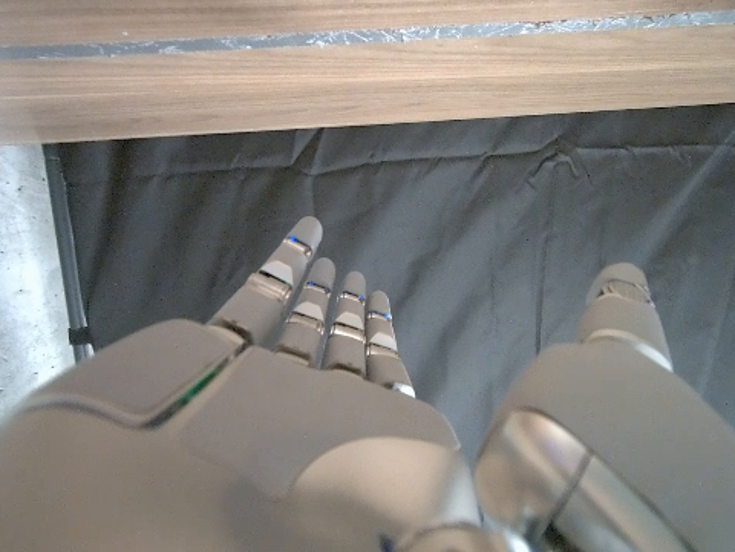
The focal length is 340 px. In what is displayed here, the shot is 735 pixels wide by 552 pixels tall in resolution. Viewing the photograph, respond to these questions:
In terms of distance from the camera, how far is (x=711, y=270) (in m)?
0.606

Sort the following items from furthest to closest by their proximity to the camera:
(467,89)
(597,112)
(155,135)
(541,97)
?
(597,112) > (155,135) > (541,97) > (467,89)

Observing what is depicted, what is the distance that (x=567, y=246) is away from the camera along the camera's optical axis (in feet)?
1.889

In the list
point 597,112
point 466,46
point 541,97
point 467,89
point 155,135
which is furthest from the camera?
point 597,112

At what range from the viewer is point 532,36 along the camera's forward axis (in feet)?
0.855

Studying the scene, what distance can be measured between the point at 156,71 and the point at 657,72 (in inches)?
19.32

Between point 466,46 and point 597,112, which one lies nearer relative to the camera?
point 466,46

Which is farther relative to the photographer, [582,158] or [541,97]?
[582,158]

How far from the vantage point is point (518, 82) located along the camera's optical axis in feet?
1.185

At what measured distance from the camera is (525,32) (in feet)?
0.838

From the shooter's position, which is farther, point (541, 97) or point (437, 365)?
point (437, 365)

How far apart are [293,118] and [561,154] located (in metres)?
0.422

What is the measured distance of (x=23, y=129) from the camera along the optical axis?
42.6cm

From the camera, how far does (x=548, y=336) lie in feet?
1.987

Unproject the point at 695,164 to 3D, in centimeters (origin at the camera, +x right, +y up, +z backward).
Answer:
(57.3, 17.8, -56.5)

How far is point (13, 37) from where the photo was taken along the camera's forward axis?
0.228 meters

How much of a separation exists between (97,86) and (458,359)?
0.569 meters

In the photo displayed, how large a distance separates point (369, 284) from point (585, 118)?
16.79 inches

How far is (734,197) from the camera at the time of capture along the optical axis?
58.2 centimetres

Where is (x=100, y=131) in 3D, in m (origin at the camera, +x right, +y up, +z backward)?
(-0.325, 0.162, -0.443)

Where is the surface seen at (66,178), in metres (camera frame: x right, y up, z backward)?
(-0.416, 0.124, -0.504)

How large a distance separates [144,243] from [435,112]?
45.4 centimetres

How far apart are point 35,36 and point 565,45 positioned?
37.5cm
